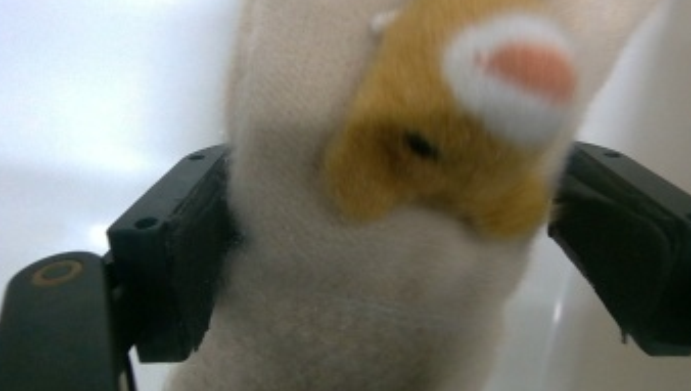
<question>Estimate how far from the lens the bin at x=62, y=68 is. Measure in metres.</question>
<answer>0.113 metres</answer>
<question>Estimate how far from the lens the point at x=685, y=316 is. Measure in metres.</question>
<answer>0.072 metres</answer>
<question>Estimate how far from the lens the point at x=553, y=355 is. Measure in metres.</question>
<answer>0.149 metres</answer>
<question>Estimate how far from the lens the point at x=137, y=269 is. Measure in metres.</question>
<answer>0.072 metres</answer>
<question>Estimate how far from the lens the point at x=205, y=177 is. Measure in metres.</question>
<answer>0.087 metres</answer>
<question>Estimate how far from the lens the point at x=23, y=209 is. Measure in metres.</question>
<answer>0.120 metres</answer>
<question>Of the point at x=589, y=303 and the point at x=84, y=136, which lies nearer to the camera?</question>
<answer>The point at x=84, y=136</answer>
